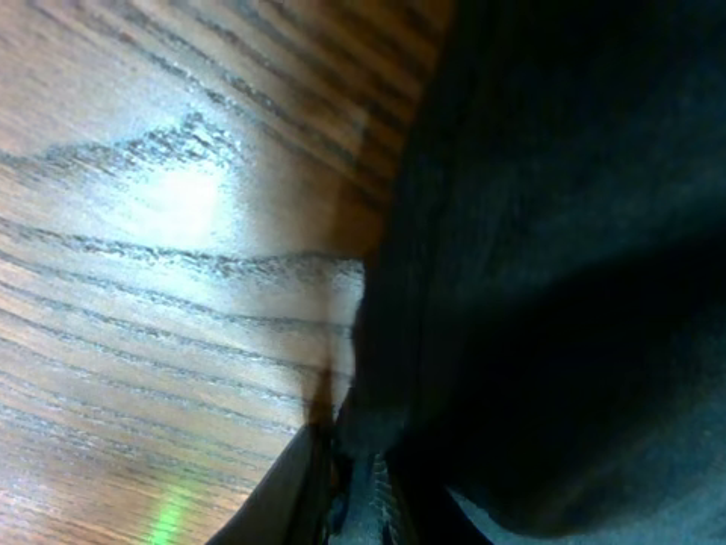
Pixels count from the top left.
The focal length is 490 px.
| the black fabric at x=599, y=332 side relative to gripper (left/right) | Right |
